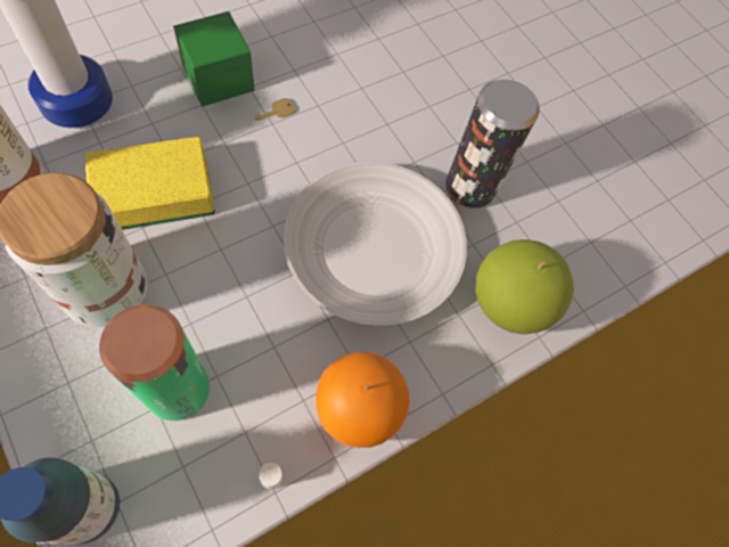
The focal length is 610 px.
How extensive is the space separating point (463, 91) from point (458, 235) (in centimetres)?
19.7

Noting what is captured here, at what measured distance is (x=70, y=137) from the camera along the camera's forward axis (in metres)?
0.61

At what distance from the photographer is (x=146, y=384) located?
393 millimetres

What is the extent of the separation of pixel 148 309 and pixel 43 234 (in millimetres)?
91

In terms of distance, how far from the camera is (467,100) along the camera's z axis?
0.68 m

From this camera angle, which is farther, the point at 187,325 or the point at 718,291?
the point at 718,291

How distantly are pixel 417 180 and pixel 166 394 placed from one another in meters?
0.31

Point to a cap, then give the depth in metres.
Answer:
(270, 475), 0.465 metres

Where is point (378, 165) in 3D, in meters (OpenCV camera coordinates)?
(0.014, -0.106, 0.599)

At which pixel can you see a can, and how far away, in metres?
[491,141], 0.517 metres

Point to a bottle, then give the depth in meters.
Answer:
[57,503], 0.377 meters

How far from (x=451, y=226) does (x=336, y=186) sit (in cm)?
11.8

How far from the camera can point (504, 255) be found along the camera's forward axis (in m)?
0.52

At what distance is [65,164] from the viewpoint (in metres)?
0.59

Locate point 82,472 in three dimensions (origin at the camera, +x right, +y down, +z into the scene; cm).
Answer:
(-18.9, 13.4, 41.0)

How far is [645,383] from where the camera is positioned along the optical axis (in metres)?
1.51

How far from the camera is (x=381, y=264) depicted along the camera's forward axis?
57.6cm

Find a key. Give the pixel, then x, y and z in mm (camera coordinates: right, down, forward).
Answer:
[279, 109], at (-89, -172, 642)

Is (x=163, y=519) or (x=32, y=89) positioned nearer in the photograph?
(x=163, y=519)

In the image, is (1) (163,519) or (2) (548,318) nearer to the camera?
(1) (163,519)

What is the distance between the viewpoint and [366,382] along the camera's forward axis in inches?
18.14
